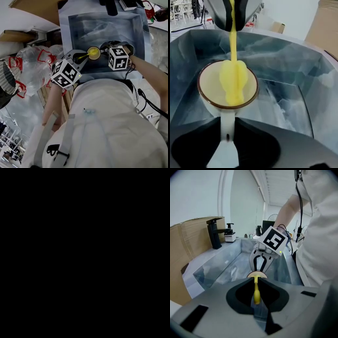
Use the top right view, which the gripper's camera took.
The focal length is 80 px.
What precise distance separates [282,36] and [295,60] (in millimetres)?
71

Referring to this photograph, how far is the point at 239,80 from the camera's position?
10.7cm

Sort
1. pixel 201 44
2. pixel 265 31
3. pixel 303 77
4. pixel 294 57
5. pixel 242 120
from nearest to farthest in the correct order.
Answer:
pixel 242 120 → pixel 201 44 → pixel 265 31 → pixel 294 57 → pixel 303 77

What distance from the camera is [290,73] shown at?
24.9cm

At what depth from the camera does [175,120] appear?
0.105 meters

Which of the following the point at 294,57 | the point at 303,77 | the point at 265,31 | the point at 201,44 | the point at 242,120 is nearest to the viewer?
the point at 242,120

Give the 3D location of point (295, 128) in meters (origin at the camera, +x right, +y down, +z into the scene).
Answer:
(0.108, 0.109, 0.193)

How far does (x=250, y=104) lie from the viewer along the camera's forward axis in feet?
0.651

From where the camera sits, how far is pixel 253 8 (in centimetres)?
7.3

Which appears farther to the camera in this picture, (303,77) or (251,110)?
(303,77)

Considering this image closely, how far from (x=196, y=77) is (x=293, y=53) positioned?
0.864 feet

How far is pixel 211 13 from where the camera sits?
61 millimetres

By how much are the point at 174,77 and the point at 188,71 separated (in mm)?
52

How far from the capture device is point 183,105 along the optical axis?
0.130 m

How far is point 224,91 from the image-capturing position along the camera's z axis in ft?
0.345

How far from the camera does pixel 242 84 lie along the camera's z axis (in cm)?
11.0

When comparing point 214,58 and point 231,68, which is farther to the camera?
point 214,58

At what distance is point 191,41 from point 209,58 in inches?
2.56

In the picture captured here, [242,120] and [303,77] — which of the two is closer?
[242,120]

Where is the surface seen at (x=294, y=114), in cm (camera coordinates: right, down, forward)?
(11.1, 8.2, 21.7)

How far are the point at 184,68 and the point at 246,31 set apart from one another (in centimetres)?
15.9

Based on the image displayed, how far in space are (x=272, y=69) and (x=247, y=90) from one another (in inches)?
5.61

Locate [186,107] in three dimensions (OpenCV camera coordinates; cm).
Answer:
(-14.1, 5.5, 13.1)
